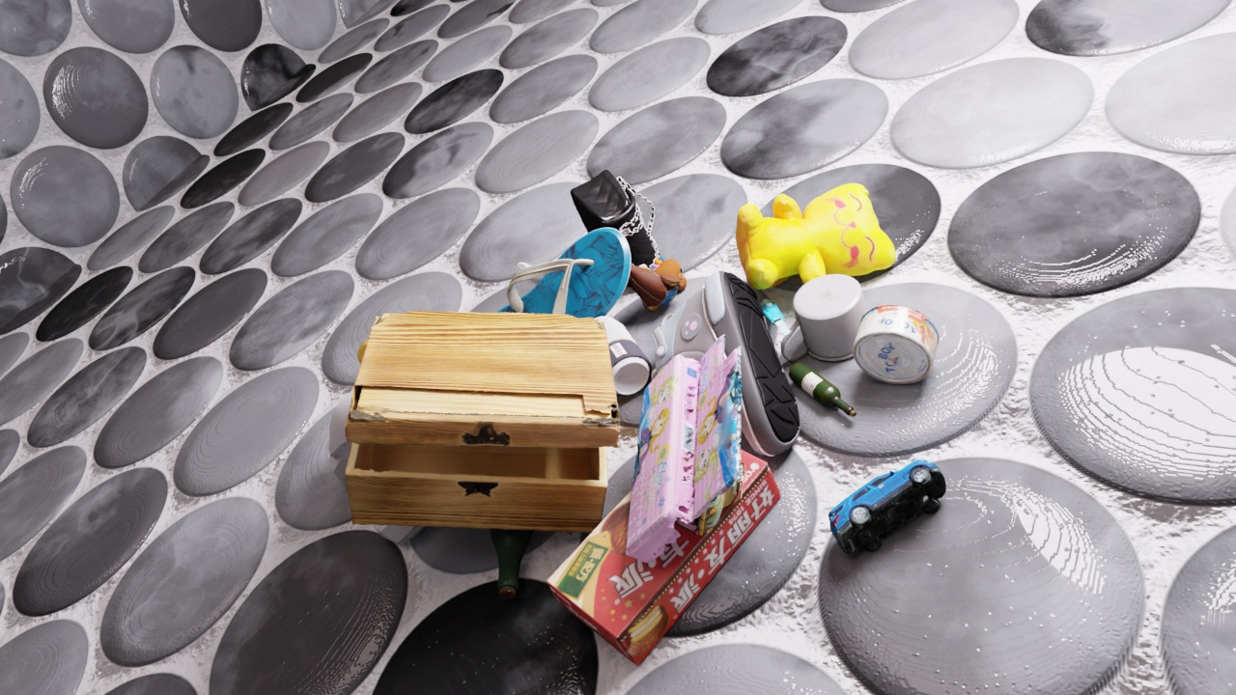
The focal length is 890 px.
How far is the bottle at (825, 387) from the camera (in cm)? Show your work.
Endpoints: (789, 366), (855, 414)
Real size ≈ 9.2 cm
Apparent size = √((855 - 789)² + (414 - 366)²) = 82 px
Depth = focal length × real size / apparent size = 890 × 9.2 / 82 = 99.9 cm
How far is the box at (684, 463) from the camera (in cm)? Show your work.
Endpoints: (678, 355), (653, 563)
Real size ≈ 21.0 cm
Apparent size = √((678 - 653)² + (563 - 355)²) = 209 px
Depth = focal length × real size / apparent size = 890 × 21.0 / 209 = 89.4 cm
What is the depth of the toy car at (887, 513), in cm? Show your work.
Endpoints: (835, 539), (941, 472)
Real size ≈ 12.0 cm
Apparent size = √((941 - 835)² + (539 - 472)²) = 125 px
Depth = focal length × real size / apparent size = 890 × 12.0 / 125 = 85.4 cm
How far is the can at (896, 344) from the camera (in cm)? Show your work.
Endpoints: (853, 344), (937, 344)
Real size ≈ 9.2 cm
Apparent size = 937 - 853 = 84 px
Depth = focal length × real size / apparent size = 890 × 9.2 / 84 = 97.5 cm
